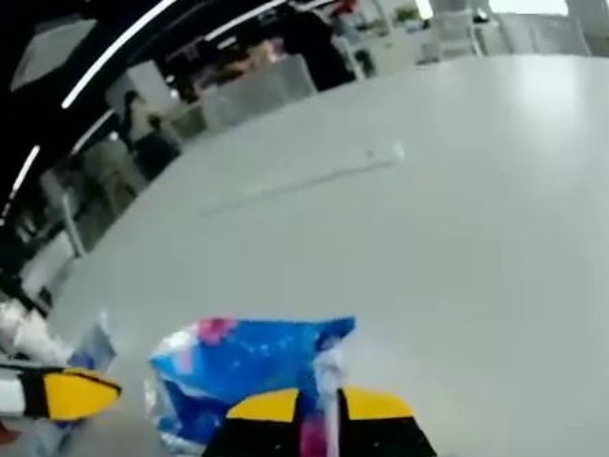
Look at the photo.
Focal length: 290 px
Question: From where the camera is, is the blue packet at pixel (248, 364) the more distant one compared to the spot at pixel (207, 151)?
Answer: No

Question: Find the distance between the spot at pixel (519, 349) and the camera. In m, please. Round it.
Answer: About 0.11 m

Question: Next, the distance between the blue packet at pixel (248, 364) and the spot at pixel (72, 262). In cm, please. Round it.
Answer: About 187 cm

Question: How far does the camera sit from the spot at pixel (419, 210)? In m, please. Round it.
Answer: About 0.23 m

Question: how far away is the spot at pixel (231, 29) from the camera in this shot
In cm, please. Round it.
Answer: About 278 cm

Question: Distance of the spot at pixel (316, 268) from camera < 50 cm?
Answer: Yes

